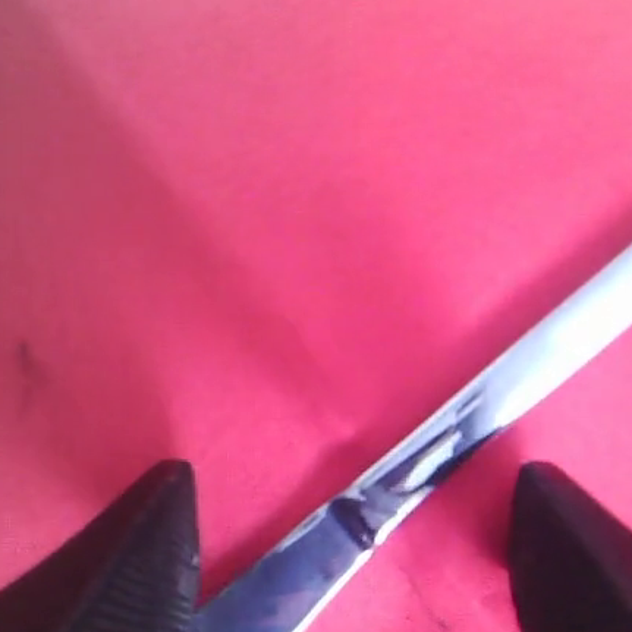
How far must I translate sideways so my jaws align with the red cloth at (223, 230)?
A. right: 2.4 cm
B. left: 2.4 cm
B
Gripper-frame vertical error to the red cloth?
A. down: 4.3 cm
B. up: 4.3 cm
B
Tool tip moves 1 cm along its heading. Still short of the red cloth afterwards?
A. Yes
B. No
A
